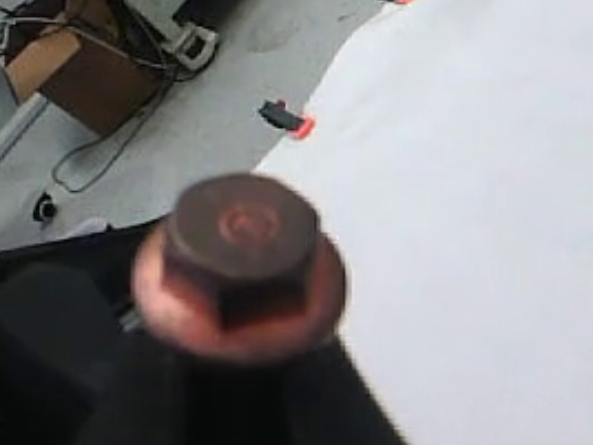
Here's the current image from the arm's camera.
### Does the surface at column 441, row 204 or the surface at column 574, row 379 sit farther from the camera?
That would be the surface at column 441, row 204.

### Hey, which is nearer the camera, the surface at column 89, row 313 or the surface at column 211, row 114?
Pretty sure it's the surface at column 89, row 313.

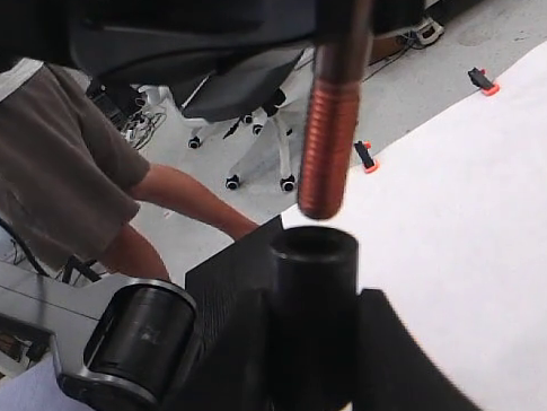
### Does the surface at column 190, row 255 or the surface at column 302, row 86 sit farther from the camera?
That would be the surface at column 302, row 86.

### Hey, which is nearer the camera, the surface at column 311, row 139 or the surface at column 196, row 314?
Pretty sure it's the surface at column 311, row 139.

